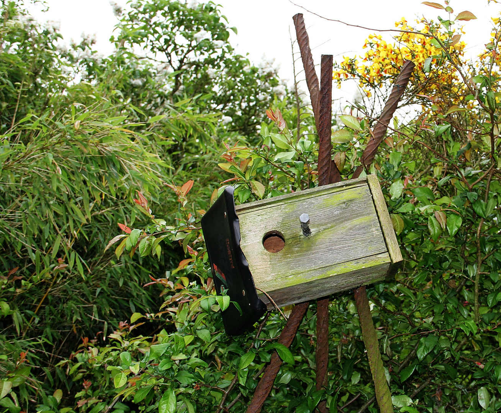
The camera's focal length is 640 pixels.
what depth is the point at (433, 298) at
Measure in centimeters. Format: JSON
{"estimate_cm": 122.1}
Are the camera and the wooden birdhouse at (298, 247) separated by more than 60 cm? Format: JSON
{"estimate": true}
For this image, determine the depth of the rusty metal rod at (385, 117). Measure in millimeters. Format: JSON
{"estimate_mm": 1055}
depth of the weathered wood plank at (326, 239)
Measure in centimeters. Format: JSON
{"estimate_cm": 98.5}
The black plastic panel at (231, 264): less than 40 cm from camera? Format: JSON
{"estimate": false}
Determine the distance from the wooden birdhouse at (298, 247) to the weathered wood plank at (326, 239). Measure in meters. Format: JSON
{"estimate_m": 0.045}
